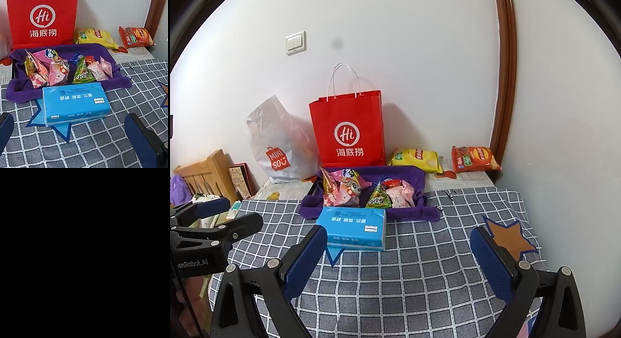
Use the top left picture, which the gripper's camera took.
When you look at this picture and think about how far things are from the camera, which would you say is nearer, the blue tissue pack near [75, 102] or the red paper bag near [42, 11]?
The blue tissue pack sits closer.
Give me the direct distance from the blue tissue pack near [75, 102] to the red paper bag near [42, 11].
Straight line: 31 cm.
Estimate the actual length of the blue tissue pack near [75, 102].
It's 15 cm long.
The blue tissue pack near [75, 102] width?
About 9 cm.
